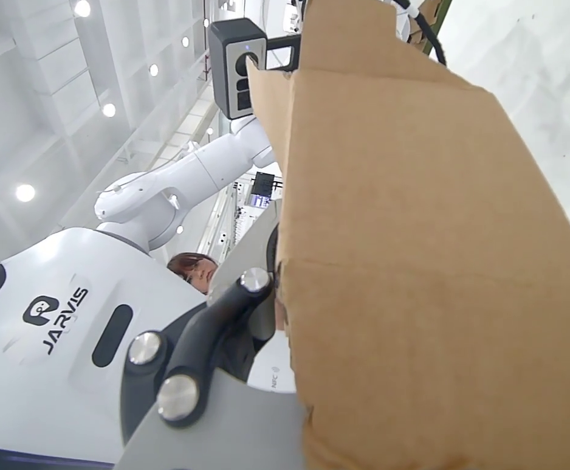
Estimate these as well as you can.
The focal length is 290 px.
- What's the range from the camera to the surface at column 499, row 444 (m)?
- 0.05 metres.
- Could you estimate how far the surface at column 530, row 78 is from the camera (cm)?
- 25 centimetres.
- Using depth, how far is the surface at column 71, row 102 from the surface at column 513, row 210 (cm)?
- 547 centimetres.
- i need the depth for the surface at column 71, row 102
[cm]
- 403 centimetres.
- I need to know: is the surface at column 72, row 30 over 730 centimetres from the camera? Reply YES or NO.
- NO.
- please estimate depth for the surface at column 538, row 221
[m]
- 0.06 metres.
